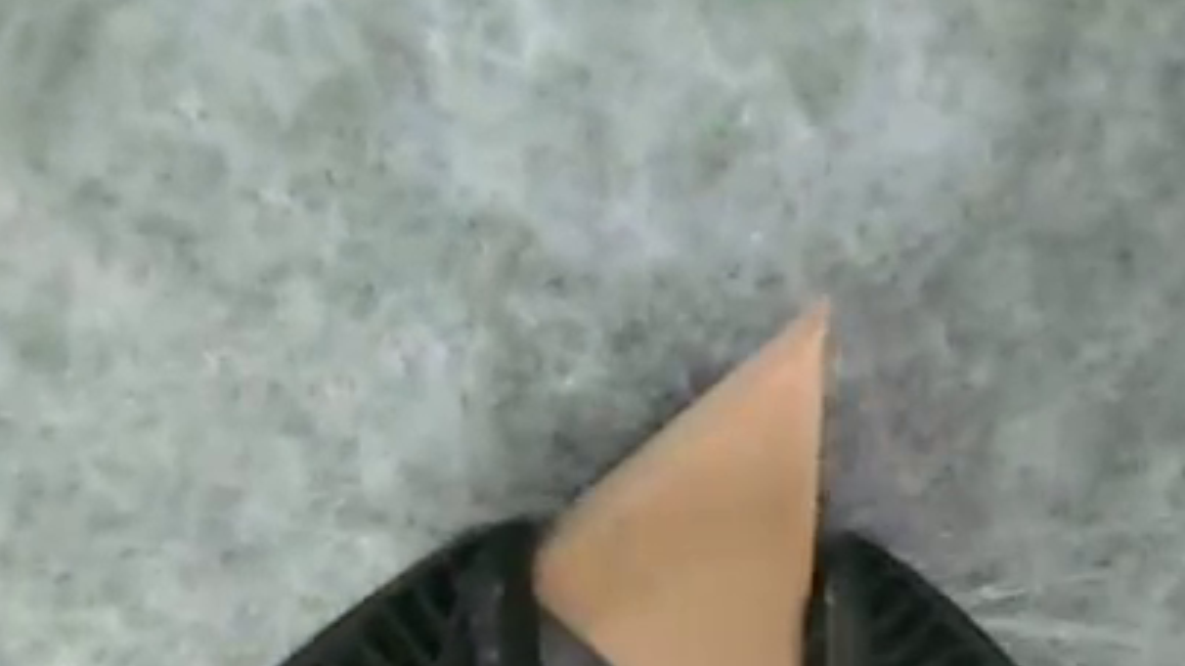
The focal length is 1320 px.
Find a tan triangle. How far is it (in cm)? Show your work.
Pixel: (702, 541)
Edge pixels: (547, 538), (813, 556)
Size in pixels = √((813 − 547)² + (556 − 538)²) = 267 px
Real size ≈ 2.3 cm
Depth = focal length × real size ÷ size in pixels = 1320 × 2.3 ÷ 267 = 11.4 cm
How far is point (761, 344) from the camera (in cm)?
11.4
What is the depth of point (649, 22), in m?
0.107
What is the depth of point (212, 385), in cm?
10.9
